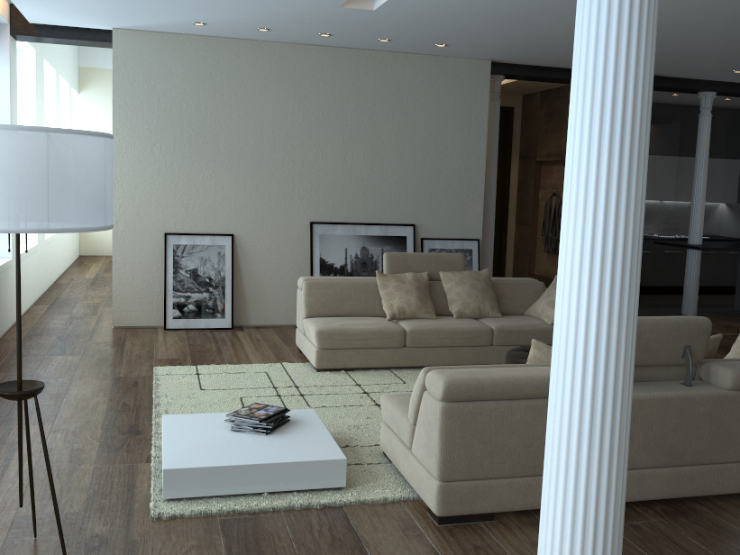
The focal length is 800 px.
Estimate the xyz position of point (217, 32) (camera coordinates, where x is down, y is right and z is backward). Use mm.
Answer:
(-2426, -1510, -7931)

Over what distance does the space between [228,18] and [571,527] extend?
6436mm

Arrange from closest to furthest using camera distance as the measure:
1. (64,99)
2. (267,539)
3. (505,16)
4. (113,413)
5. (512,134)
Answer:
(267,539)
(113,413)
(505,16)
(512,134)
(64,99)

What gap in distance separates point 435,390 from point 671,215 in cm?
1073

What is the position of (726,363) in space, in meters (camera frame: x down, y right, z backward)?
(0.46, 1.89, -4.21)

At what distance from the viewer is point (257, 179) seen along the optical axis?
842 cm

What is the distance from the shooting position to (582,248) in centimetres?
162

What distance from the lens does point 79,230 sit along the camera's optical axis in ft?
9.56

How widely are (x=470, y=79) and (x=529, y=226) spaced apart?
3.61 metres

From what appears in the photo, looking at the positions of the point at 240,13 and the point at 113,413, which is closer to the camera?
the point at 113,413

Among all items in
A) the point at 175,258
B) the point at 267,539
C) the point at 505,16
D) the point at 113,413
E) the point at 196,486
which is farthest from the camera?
the point at 175,258

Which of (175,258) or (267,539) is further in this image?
(175,258)

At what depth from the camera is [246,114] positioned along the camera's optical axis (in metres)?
8.30

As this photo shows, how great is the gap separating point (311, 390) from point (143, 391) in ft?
4.00

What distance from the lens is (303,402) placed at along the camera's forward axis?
5.65m

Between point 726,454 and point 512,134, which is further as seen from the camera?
point 512,134

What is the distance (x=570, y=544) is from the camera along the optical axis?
1680 millimetres

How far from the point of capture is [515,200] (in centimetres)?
1235

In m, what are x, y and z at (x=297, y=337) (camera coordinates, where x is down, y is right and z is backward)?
(0.55, -0.66, -7.34)

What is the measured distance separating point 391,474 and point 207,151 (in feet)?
16.2

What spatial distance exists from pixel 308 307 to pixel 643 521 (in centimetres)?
377

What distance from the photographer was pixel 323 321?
6814 mm

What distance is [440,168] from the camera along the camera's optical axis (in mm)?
8913
